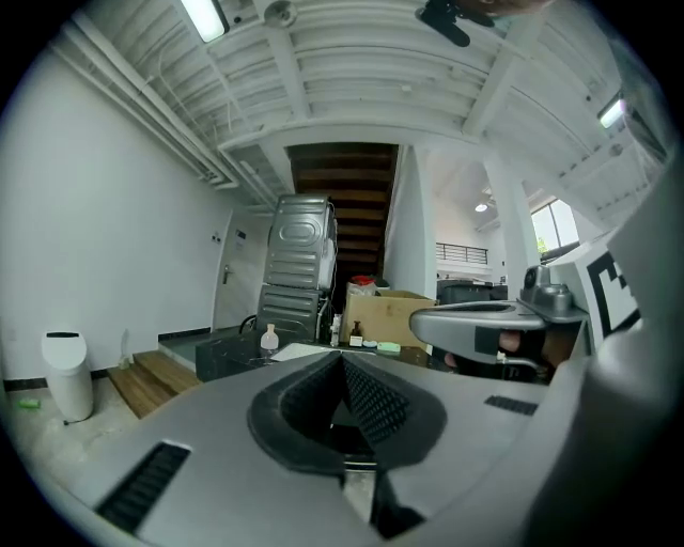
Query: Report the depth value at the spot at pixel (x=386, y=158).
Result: 1.62 m, roughly.
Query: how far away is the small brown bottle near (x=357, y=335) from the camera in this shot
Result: About 0.84 m.
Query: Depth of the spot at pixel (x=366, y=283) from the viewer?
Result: The camera is 1.20 m from the spot at pixel (x=366, y=283).
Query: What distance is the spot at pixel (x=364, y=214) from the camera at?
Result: 2.20 m, roughly.
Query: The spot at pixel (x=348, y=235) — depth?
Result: The depth is 2.50 m.
